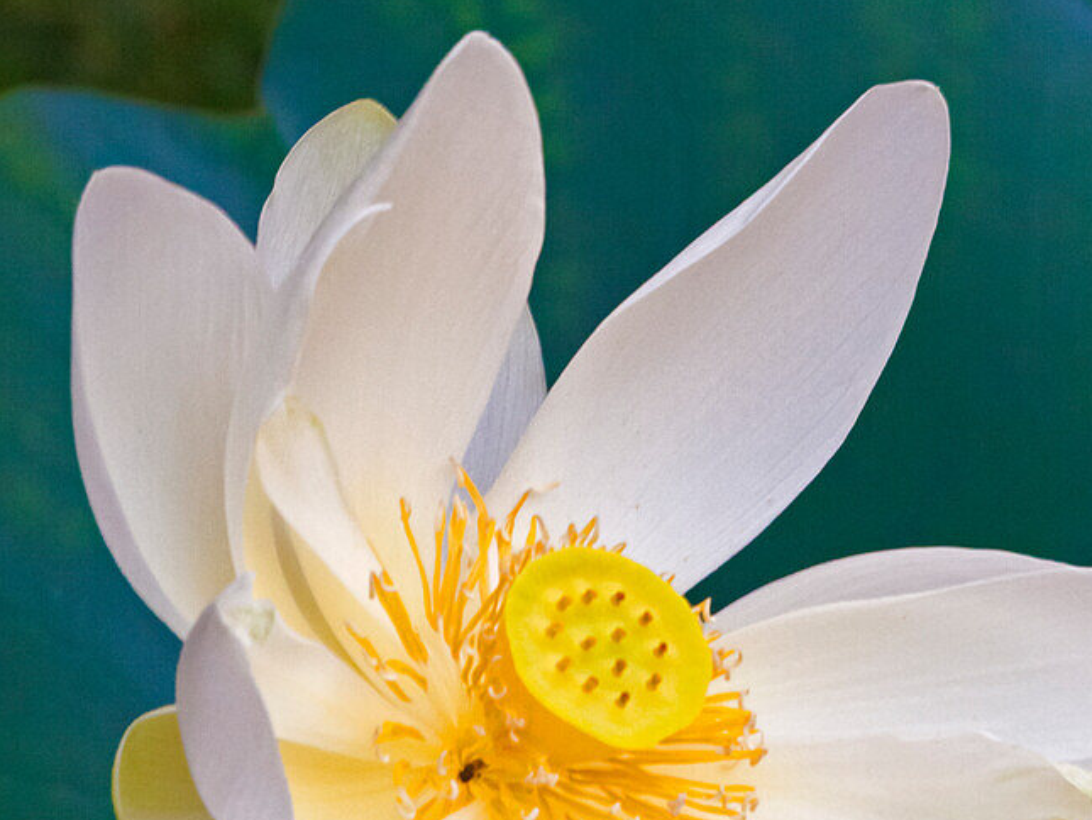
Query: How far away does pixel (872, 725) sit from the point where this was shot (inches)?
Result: Relative to the camera, pixel (872, 725) sits at a depth of 15.5 inches.
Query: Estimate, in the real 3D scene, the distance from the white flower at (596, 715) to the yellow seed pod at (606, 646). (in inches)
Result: The real-world distance between the white flower at (596, 715) and the yellow seed pod at (606, 646) is approximately 0.4 inches.
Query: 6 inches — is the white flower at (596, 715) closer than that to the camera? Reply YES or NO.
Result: NO
